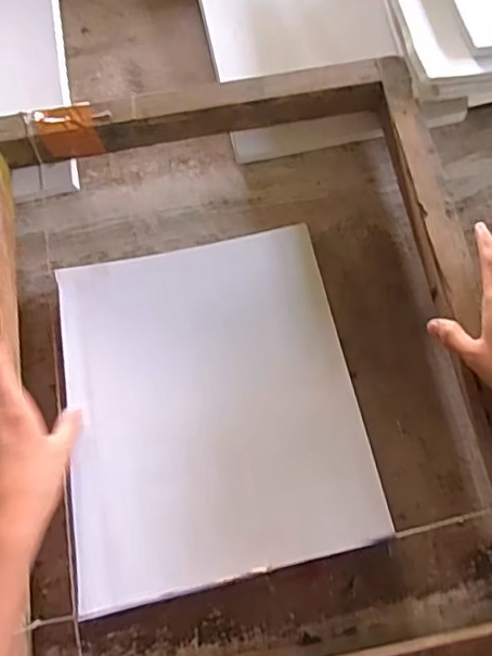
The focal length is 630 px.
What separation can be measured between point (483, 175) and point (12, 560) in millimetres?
496

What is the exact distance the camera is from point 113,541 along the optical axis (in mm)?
473

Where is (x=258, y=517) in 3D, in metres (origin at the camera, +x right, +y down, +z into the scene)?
(0.011, 0.143, 0.486)

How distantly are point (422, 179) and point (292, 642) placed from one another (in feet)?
1.231

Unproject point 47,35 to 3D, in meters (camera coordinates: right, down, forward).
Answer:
(-0.202, -0.302, 0.656)

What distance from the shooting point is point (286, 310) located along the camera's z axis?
52.0 cm

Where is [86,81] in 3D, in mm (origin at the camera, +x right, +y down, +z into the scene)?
(-161, -252, 650)

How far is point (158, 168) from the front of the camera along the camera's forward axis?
1.984 ft

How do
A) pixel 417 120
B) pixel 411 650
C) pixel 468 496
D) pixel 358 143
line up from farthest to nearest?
pixel 358 143 → pixel 417 120 → pixel 468 496 → pixel 411 650

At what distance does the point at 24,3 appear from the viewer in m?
0.663

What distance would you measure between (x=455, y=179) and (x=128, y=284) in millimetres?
315

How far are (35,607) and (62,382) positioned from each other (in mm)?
164

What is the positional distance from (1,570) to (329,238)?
1.190 ft

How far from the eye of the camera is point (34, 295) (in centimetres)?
56.1

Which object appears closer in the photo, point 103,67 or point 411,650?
point 411,650

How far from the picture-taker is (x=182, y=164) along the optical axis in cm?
60.4

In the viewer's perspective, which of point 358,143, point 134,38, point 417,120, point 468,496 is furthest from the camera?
point 134,38

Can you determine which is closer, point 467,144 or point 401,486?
point 401,486

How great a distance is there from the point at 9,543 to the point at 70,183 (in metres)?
0.333

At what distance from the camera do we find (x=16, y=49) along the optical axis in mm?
649

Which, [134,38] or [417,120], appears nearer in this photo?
[417,120]

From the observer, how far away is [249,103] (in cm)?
56.8

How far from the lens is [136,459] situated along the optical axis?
0.494 metres
